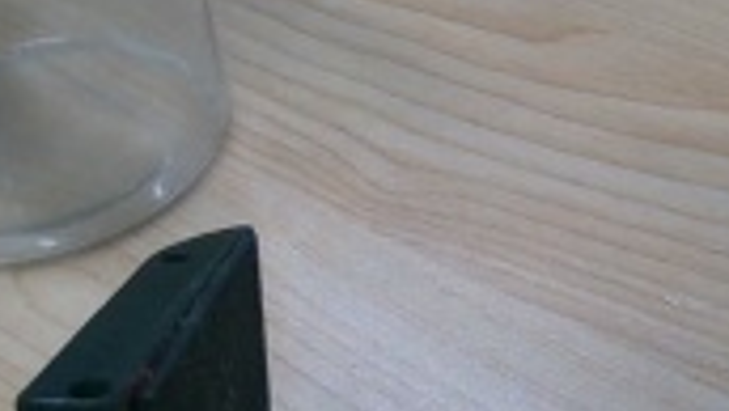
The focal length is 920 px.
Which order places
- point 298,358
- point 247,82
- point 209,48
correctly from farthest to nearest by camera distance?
point 247,82 > point 209,48 > point 298,358

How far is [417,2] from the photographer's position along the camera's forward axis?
0.782ft

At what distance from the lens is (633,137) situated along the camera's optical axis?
0.636 feet

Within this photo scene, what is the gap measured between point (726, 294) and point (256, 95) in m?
0.113

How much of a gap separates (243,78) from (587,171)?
3.28 inches

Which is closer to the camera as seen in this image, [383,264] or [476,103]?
[383,264]

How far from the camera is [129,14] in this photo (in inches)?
6.47

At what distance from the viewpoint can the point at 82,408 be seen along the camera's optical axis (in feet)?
0.224

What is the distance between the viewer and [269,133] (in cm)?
20.5

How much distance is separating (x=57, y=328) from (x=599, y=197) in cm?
10.5

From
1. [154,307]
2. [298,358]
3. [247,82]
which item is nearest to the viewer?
[154,307]

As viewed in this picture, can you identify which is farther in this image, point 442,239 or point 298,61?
point 298,61

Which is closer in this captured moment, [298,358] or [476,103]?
[298,358]

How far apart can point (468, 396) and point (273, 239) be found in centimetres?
5.2

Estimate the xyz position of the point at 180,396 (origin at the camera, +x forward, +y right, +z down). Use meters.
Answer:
(0.077, -0.015, 0.016)

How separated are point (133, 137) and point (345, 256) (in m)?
0.044

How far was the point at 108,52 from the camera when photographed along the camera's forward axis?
16.4 centimetres

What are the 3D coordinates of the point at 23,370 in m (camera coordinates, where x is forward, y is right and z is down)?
(0.164, -0.058, 0.029)

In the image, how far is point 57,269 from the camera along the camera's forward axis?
7.12 inches

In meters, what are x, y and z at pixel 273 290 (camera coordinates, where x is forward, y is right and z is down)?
(0.172, -0.016, 0.016)

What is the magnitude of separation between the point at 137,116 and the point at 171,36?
1.6 centimetres

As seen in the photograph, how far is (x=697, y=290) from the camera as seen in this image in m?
0.162

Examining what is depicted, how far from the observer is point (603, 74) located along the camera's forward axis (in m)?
0.210
